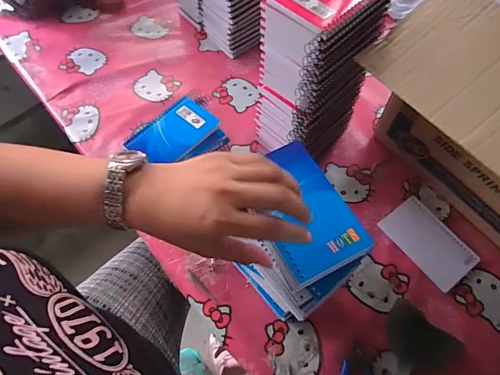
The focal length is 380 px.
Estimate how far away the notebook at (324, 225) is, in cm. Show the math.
Edge pixels: (271, 151), (336, 270)
True span ≈ 13.0 cm
Span in the image = √((336 - 271)² + (270 - 151)²) = 136 px
Depth = focal length · true span / span in the image = 380 · 13.0 / 136 = 36.3 cm
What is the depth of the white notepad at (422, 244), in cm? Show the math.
Edge pixels: (395, 208), (463, 277)
True span ≈ 14.5 cm
Span in the image = √((463 - 395)² + (277 - 208)²) = 97 px
Depth = focal length · true span / span in the image = 380 · 14.5 / 97 = 56.8 cm
